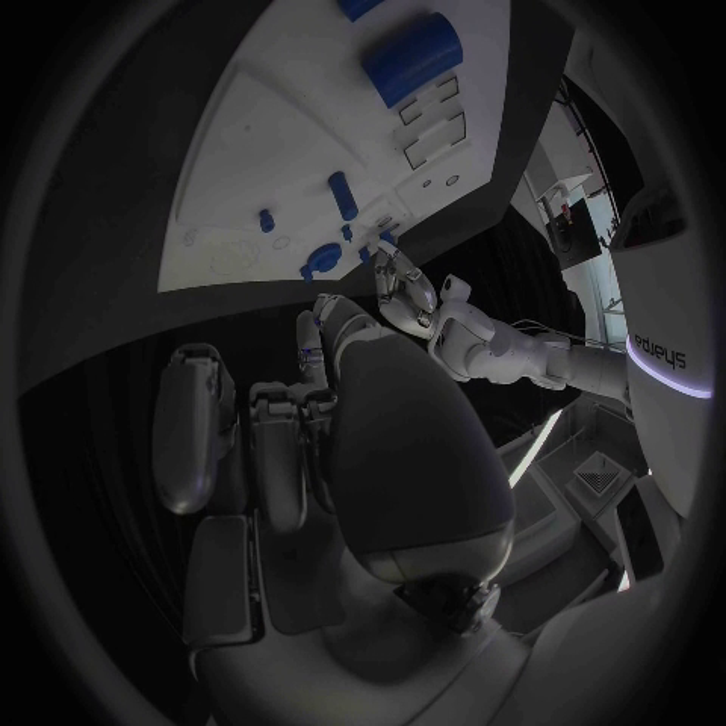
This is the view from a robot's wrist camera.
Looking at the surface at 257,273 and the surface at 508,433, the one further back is the surface at 508,433.
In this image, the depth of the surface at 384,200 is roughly 10 inches.
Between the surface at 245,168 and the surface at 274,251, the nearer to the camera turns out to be the surface at 245,168.
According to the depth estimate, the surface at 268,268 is 11 inches from the camera.
